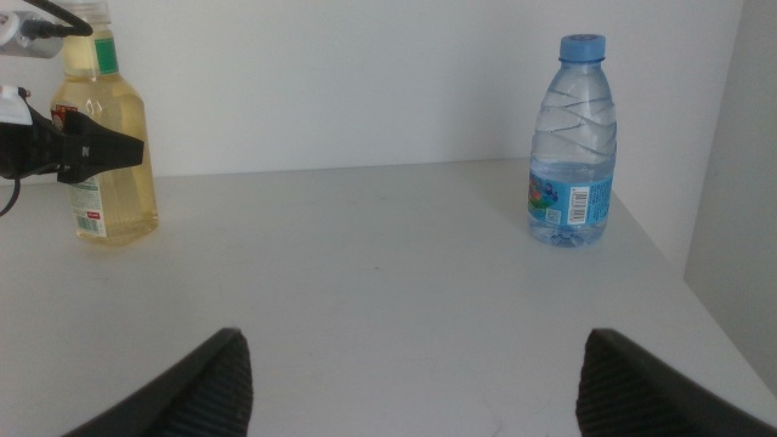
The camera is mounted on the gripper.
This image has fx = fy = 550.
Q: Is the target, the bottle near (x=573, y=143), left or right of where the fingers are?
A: For the bottle near (x=573, y=143), it's right.
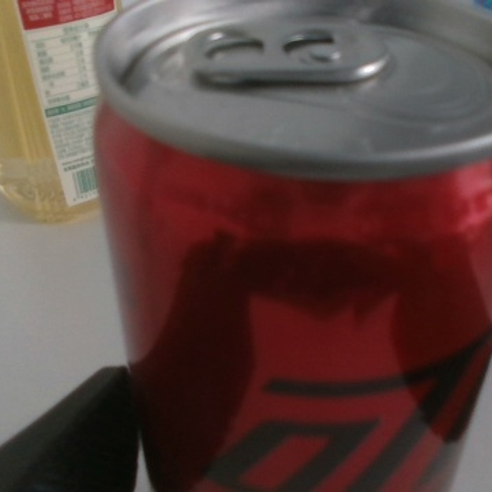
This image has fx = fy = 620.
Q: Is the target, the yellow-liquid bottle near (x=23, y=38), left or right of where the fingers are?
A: For the yellow-liquid bottle near (x=23, y=38), it's left.
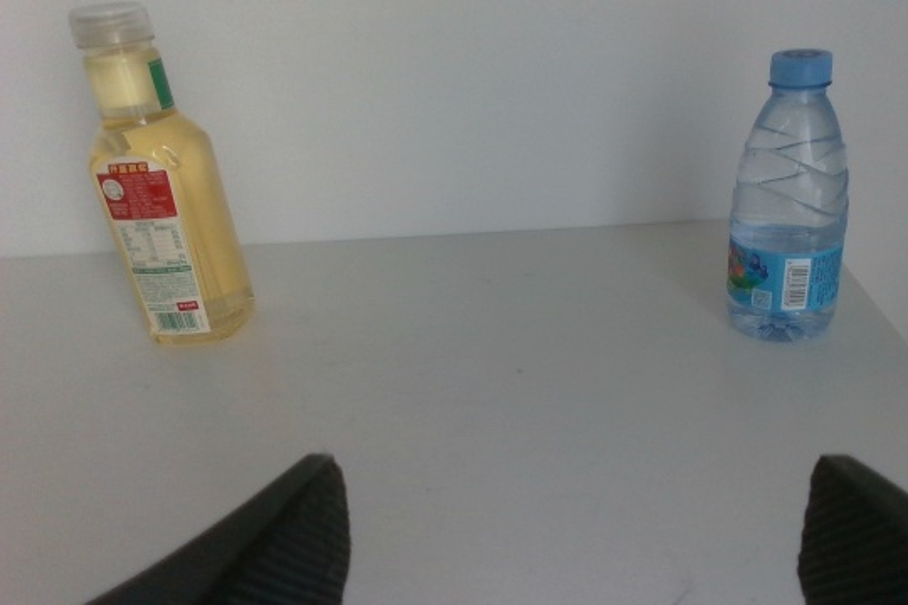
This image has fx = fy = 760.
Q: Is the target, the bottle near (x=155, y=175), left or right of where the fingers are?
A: For the bottle near (x=155, y=175), it's left.
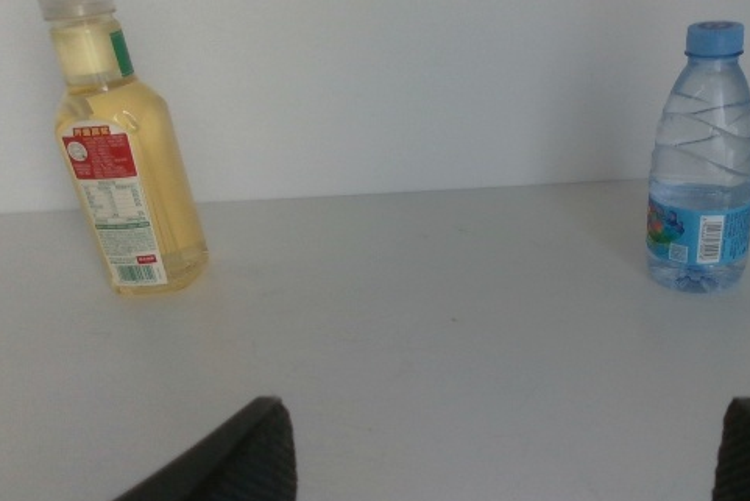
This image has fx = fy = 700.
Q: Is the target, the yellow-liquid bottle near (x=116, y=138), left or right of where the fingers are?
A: For the yellow-liquid bottle near (x=116, y=138), it's left.
